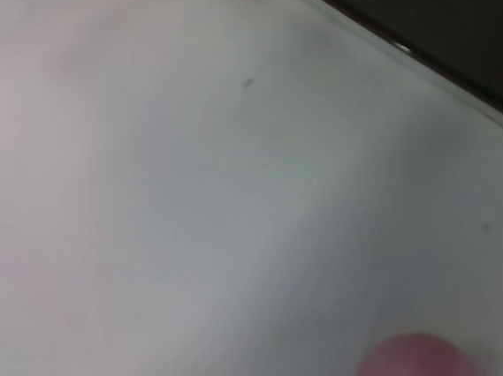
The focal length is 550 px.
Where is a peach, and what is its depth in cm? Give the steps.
Pixel: (415, 356)
Endpoints: (368, 354), (465, 354)
Apparent size = 465 - 368 = 97 px
True size ≈ 3.9 cm
Distance from the camera = focal length × true size / apparent size = 550 × 3.9 / 97 = 22.1 cm
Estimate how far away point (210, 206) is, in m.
0.255
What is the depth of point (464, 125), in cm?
24.6
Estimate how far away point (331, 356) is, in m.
0.234
